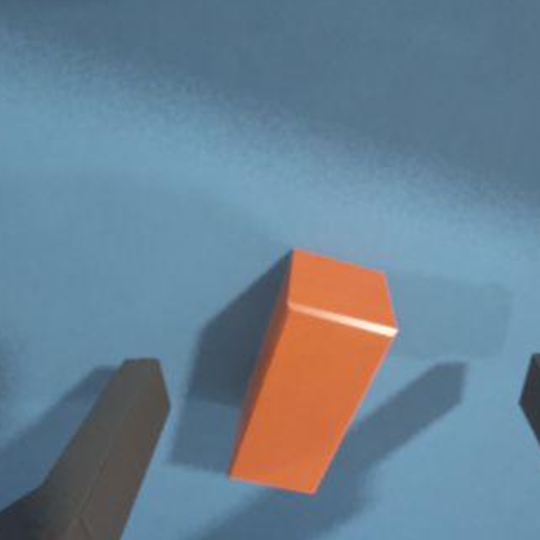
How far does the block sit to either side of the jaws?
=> 0.7 cm left.
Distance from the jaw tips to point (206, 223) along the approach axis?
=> Approx. 1.4 cm.
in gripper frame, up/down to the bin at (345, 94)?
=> 6.3 cm up.
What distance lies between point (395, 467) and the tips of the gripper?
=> Approx. 5.8 cm.
